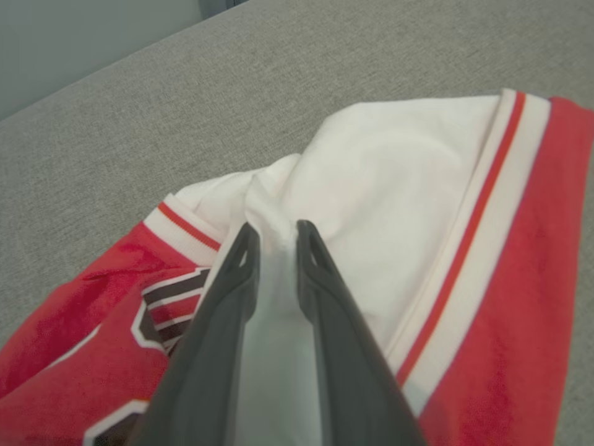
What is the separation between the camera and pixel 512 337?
109mm

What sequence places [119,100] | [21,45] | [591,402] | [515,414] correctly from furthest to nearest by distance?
[21,45] > [119,100] > [591,402] > [515,414]

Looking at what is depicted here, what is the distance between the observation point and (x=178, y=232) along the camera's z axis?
0.123 metres

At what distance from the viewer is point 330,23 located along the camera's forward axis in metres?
0.187

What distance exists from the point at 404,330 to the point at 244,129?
0.395 feet

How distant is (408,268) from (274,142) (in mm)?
91

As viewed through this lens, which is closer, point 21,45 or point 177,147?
point 177,147

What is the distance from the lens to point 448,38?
184mm

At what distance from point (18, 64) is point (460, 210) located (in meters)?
0.521

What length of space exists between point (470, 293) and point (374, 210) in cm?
4.3

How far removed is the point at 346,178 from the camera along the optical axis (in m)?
0.116

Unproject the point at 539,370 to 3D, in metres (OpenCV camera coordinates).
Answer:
(0.083, 0.051, 0.109)

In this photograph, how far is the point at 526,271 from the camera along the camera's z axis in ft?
0.376

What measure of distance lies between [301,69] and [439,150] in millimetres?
97

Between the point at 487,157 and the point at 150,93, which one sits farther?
the point at 150,93

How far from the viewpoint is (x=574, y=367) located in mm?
138

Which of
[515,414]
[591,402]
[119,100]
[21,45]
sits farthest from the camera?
[21,45]

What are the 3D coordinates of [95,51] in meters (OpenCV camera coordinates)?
(-0.285, -0.244, 0.394)

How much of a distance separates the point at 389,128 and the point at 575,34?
0.568 feet

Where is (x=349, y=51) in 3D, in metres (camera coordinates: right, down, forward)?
(0.031, -0.102, 0.179)

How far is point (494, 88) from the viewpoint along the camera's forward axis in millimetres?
173

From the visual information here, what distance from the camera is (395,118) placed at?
0.122 metres
